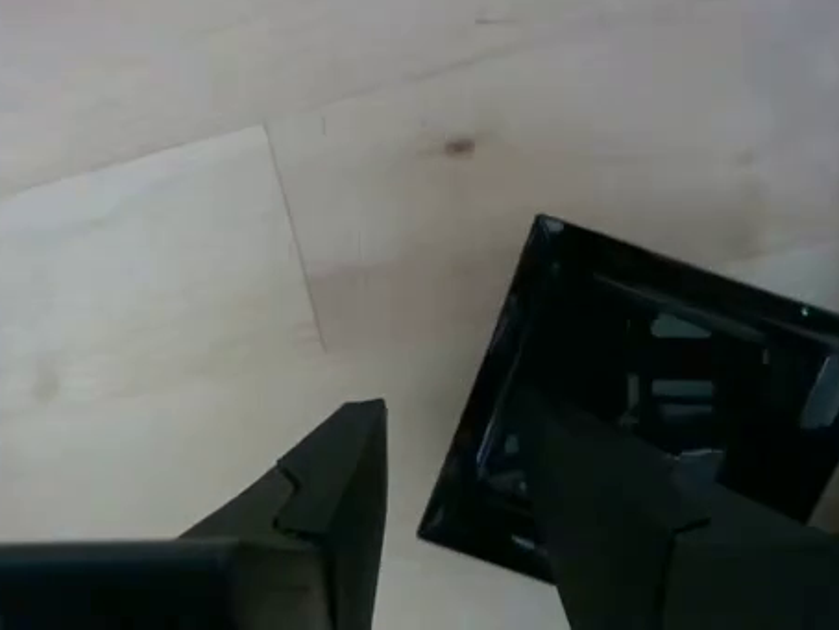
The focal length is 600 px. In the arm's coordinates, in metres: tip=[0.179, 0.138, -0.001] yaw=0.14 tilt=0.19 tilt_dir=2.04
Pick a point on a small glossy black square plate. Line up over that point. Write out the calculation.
Small glossy black square plate: at (725, 370)
Going straight down, the gripper lands at: (445, 384)
Offset right in the image ≈ 0.048 m
Offset up in the image ≈ 0.008 m
Image right, in the arm's axes = (cos(yaw), sin(yaw)) = (cos(0.14), sin(0.14)) = (0.990, 0.140)
Image up, in the arm's axes = (-sin(yaw), cos(yaw)) = (-0.140, 0.990)
Move = offset right · image right + offset up · image up = 0.048 · (0.990, 0.140) + 0.008 · (-0.140, 0.990) = (0.046, 0.015) m
New position = tip + move = (0.179, 0.138) + (0.046, 0.015) = (0.225, 0.153) m
Length of the move = √(0.046² + 0.015²) = 0.048 m
Lined up before moving (within 0.02 m)? 0.048 ≥ 0.02, so no
